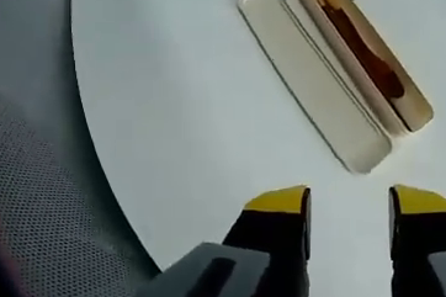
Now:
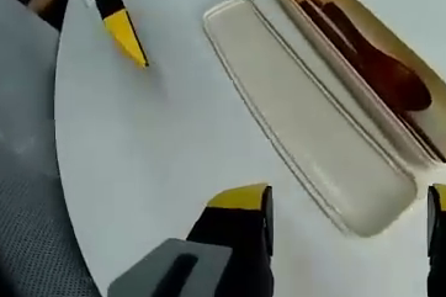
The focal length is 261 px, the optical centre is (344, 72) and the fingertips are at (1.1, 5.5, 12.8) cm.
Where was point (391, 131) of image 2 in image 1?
[376, 105]
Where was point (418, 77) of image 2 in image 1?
[396, 76]
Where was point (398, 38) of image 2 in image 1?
[387, 46]
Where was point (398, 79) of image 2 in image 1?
[383, 73]
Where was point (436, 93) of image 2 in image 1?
[407, 87]
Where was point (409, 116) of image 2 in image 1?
[389, 99]
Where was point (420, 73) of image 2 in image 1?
[398, 74]
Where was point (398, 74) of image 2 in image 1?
[383, 70]
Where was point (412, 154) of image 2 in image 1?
[389, 124]
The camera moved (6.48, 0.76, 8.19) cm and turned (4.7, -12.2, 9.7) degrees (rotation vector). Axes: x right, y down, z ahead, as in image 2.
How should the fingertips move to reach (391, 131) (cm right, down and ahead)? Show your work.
In image 1: (376, 105)
Lens distortion: small
With the camera's turn undone = (376, 105) rotated by (-4.7, 12.2, -9.7) degrees = (443, 118)
Parallax in x = 443 - 391 = 52 px
Pixels from centre = 443 - 344 = 99 px
Depth = (focal length * move right - pixels from centre * move ahead) / parallax = (261 * 6.48 - 99 * 8.19) / 52 = (1691.28 - 810.81) / 52 = 880.47 / 52 = 16.9 cm
Right of the camera = (x - centre x) * depth / focal length = (391 - 344) * 16.9 / 261 = 3.0 cm
Down from the camera = (y - centre y) * depth / focal length = (131 - 72) * 16.9 / 261 = 3.8 cm
Offset = (right, down, depth) - fingertips = (3.0, 3.8, 16.9) - (1.1, 5.5, 12.8) = (1.9, -1.7, 4.1) cm
Between the fingers? no
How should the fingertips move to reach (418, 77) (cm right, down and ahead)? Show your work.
In image 1: (396, 76)
Lens distortion: small
With the camera's turn undone = (396, 76) rotated by (-4.7, 12.2, -9.7) degrees = (459, 84)
Parallax in x = 459 - 418 = 41 px
Pixels from centre = 459 - 344 = 115 px
Depth = (focal length * move right - pixels from centre * move ahead) / parallax = (261 * 6.48 - 115 * 8.19) / 41 = (1691.28 - 941.85) / 41 = 749.43 / 41 = 18.3 cm
Right of the camera = (x - centre x) * depth / focal length = (418 - 344) * 18.3 / 261 = 5.2 cm
Down from the camera = (y - centre y) * depth / focal length = (77 - 72) * 18.3 / 261 = 0.4 cm
Offset = (right, down, depth) - fingertips = (5.2, 0.4, 18.3) - (1.1, 5.5, 12.8) = (4.1, -5.1, 5.5) cm
Between the fingers? no
